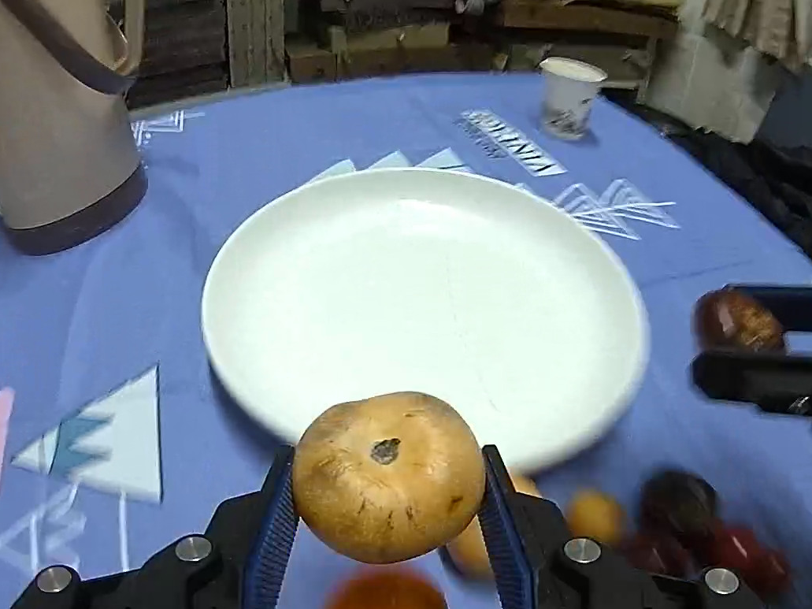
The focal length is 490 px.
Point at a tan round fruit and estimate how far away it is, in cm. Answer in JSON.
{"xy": [388, 477], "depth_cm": 9.6}
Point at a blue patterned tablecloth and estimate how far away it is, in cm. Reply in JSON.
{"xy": [18, 350], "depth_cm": 27.4}
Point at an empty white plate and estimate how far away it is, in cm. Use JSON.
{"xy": [357, 264], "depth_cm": 32.4}
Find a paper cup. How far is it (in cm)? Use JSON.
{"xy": [569, 98], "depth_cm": 46.6}
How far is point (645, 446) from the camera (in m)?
0.24
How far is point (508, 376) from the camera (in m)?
0.26
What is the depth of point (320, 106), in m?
0.54
